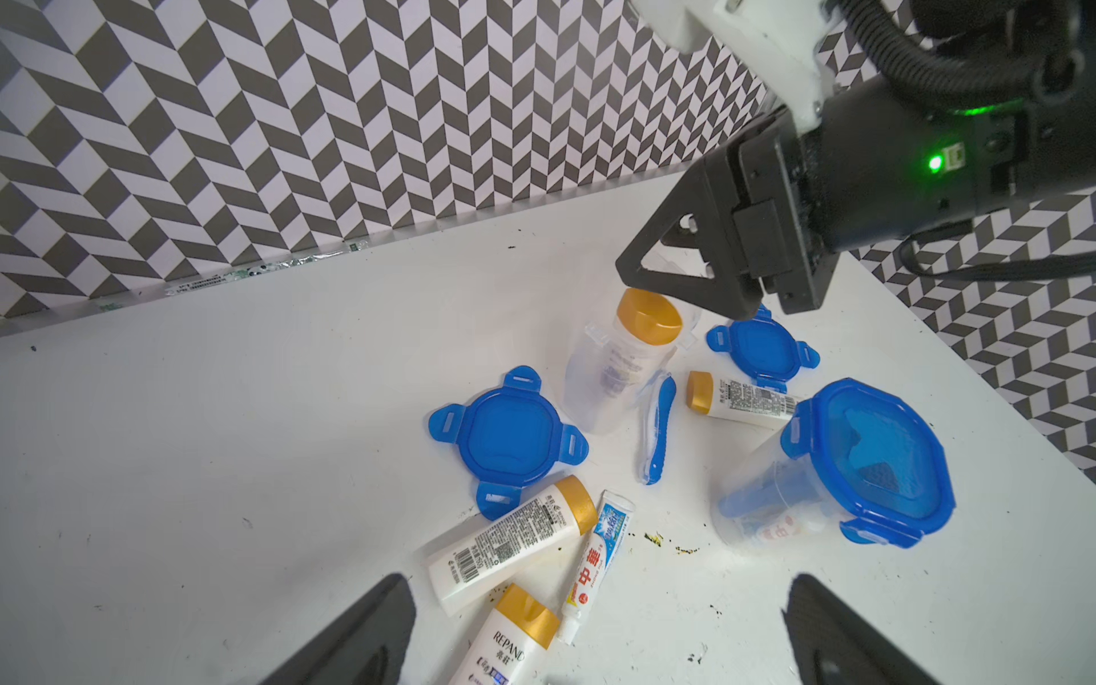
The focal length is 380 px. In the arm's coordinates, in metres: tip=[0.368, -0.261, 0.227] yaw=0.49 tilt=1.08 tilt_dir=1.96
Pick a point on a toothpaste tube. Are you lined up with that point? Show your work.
Toothpaste tube: pixel (596, 557)
Spot straight below the gripper: (528, 625)
Offset right in the picture ≈ 0.048 m
Offset up in the picture ≈ 0.041 m
Picture right, in the arm's axes = (cos(yaw), sin(yaw)) = (cos(0.49), sin(0.49)) = (0.882, 0.471)
Picture up, in the arm's axes = (-sin(yaw), cos(yaw)) = (-0.471, 0.882)
Move = offset right * picture right + offset up * picture up = 0.048 * (0.882, 0.471) + 0.041 * (-0.471, 0.882) = (0.023, 0.059) m
New position = tip + move = (0.368, -0.261) + (0.023, 0.059) = (0.391, -0.202) m
Length of the move = sqrt(0.023^2 + 0.059^2) = 0.063 m
Lined up (within 0.02 m)? 0.063 >= 0.02, so no
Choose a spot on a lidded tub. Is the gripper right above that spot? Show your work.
Lidded tub: pixel (766, 504)
Spot straight below the gripper: (528, 625)
Offset right in the picture ≈ 0.151 m
Offset up in the picture ≈ 0.064 m
Picture right, in the arm's axes = (cos(yaw), sin(yaw)) = (cos(0.49), sin(0.49)) = (0.882, 0.471)
Picture up, in the arm's axes = (-sin(yaw), cos(yaw)) = (-0.471, 0.882)
Move = offset right * picture right + offset up * picture up = 0.151 * (0.882, 0.471) + 0.064 * (-0.471, 0.882) = (0.103, 0.128) m
New position = tip + move = (0.368, -0.261) + (0.103, 0.128) = (0.471, -0.133) m
Length of the move = sqrt(0.103^2 + 0.128^2) = 0.164 m
Lined up (within 0.02 m)? 0.164 >= 0.02, so no
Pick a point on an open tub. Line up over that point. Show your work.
Open tub: pixel (593, 391)
Spot straight below the gripper: (528, 625)
Offset right in the picture ≈ 0.036 m
Offset up in the picture ≈ 0.143 m
Picture right, in the arm's axes = (cos(yaw), sin(yaw)) = (cos(0.49), sin(0.49)) = (0.882, 0.471)
Picture up, in the arm's axes = (-sin(yaw), cos(yaw)) = (-0.471, 0.882)
Move = offset right * picture right + offset up * picture up = 0.036 * (0.882, 0.471) + 0.143 * (-0.471, 0.882) = (-0.036, 0.143) m
New position = tip + move = (0.368, -0.261) + (-0.036, 0.143) = (0.332, -0.118) m
Length of the move = sqrt((-0.036)^2 + 0.143^2) = 0.147 m
Already lined up (within 0.02 m)? 0.147 >= 0.02, so no
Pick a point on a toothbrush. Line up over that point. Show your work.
Toothbrush: pixel (655, 427)
Spot straight below the gripper: (528, 625)
Offset right in the picture ≈ 0.105 m
Offset up in the picture ≈ 0.144 m
Picture right, in the arm's axes = (cos(yaw), sin(yaw)) = (cos(0.49), sin(0.49)) = (0.882, 0.471)
Picture up, in the arm's axes = (-sin(yaw), cos(yaw)) = (-0.471, 0.882)
Move = offset right * picture right + offset up * picture up = 0.105 * (0.882, 0.471) + 0.144 * (-0.471, 0.882) = (0.025, 0.176) m
New position = tip + move = (0.368, -0.261) + (0.025, 0.176) = (0.393, -0.085) m
Length of the move = sqrt(0.025^2 + 0.176^2) = 0.178 m
Already lined up (within 0.02 m)? 0.178 >= 0.02, so no
